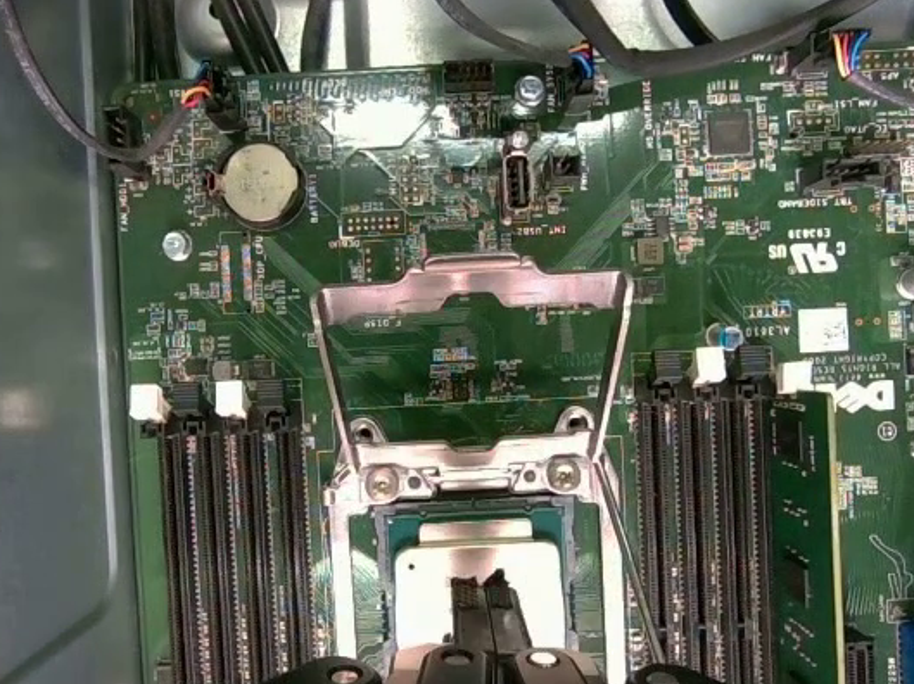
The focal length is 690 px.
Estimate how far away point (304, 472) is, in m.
0.178
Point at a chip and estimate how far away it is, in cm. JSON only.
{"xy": [726, 126], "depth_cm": 17.8}
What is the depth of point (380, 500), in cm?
17.3
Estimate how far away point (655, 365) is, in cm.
16.2
